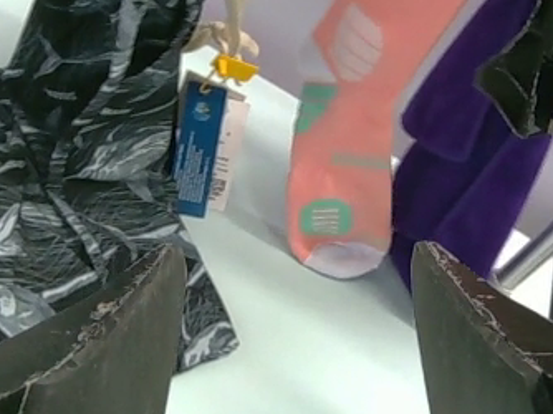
Need depth of the point at (401, 358) from the camera. I need it in mm. A rough figure will do. Answer in JSON. -> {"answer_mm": 563}
Say the depth of the point at (500, 308). I need it in mm. A rough figure will do. Answer in JSON. -> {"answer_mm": 102}
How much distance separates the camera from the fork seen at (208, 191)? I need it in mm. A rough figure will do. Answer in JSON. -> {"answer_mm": null}
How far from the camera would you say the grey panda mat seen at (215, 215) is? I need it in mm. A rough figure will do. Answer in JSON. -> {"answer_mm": null}
Locate the salmon-pink patterned sock with one point. Answer in JSON. -> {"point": [351, 96]}
